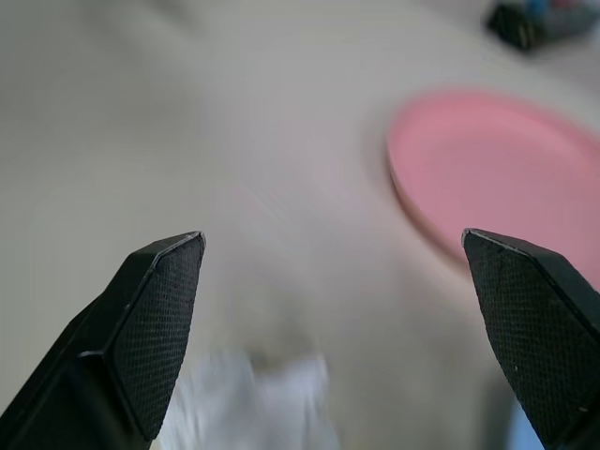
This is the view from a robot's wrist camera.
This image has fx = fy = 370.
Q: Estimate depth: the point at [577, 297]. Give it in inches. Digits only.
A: 2.5
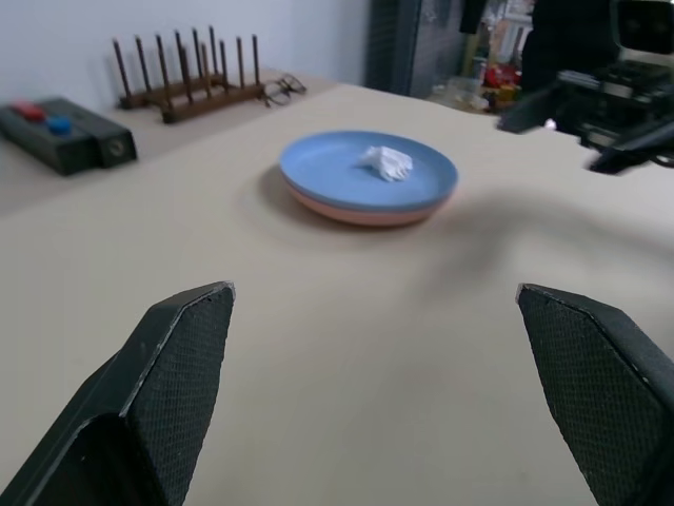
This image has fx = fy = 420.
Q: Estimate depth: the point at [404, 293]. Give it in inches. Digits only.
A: 12.6
